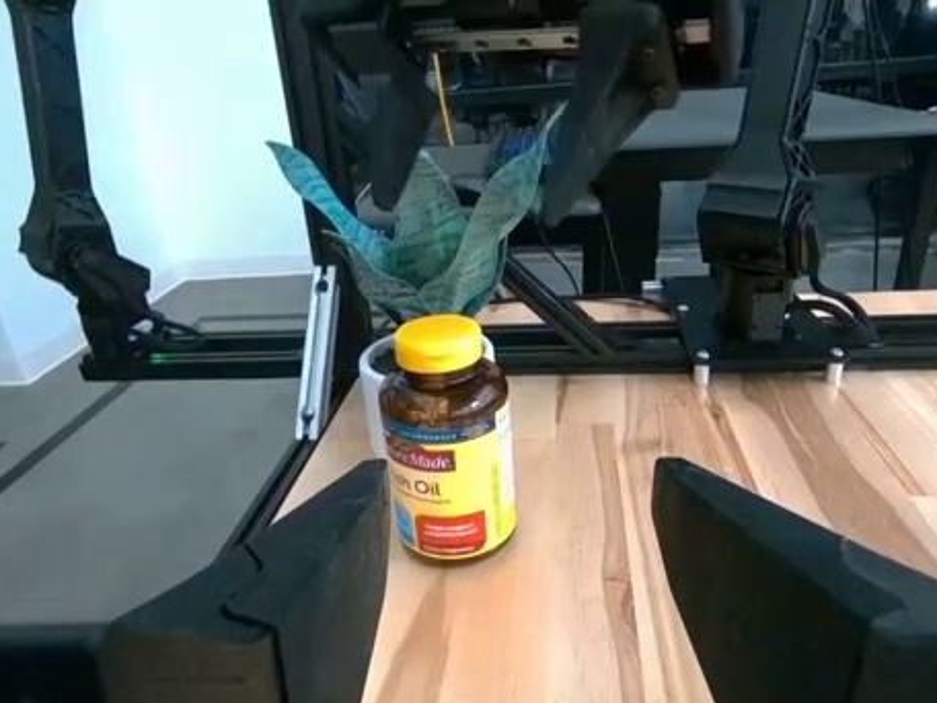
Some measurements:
How far in the gripper's pointing direction does the yellow cap lie beyond the fingertips? No need to be exact. 23 centimeters.
Check: the yellow cap lies to the left of the end effector? Yes or no? Yes.
